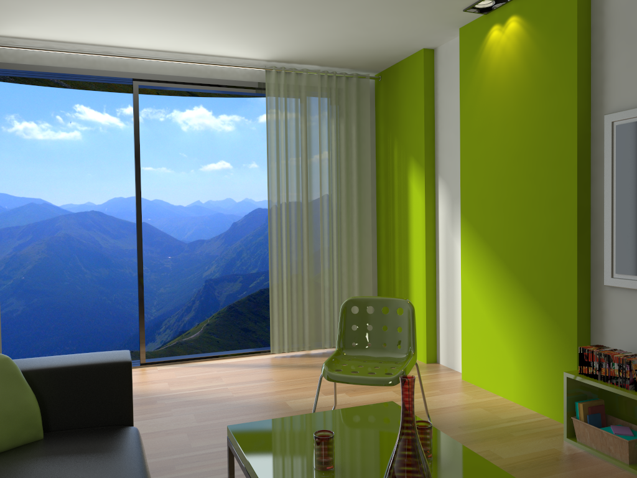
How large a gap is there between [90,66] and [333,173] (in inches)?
88.3

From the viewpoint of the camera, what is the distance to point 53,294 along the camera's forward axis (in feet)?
32.6

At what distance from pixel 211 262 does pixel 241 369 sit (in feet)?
21.6

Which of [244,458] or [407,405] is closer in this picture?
[407,405]

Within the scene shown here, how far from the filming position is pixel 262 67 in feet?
15.9

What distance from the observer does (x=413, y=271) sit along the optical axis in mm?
4808

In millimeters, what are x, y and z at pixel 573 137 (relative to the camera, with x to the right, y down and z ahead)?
(1448, -577, 3129)

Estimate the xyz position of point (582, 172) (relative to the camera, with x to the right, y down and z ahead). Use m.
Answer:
(1.50, -0.38, 3.13)

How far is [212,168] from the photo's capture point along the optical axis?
35.8 ft

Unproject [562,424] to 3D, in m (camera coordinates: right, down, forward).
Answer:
(1.43, 1.09, 3.25)

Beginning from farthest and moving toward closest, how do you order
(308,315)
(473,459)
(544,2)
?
(308,315), (544,2), (473,459)

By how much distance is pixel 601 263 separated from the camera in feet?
10.2

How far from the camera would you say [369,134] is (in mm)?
5229

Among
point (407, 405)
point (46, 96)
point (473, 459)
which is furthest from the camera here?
point (46, 96)

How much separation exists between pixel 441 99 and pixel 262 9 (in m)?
1.67

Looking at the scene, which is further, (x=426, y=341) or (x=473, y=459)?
(x=426, y=341)

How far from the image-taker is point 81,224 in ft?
33.3

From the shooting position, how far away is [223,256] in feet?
36.1

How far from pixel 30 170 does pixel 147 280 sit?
2.83 m

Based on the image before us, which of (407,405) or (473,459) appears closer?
(407,405)

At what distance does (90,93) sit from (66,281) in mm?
3466

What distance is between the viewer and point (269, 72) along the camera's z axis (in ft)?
16.1

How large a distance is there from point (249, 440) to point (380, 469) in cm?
56
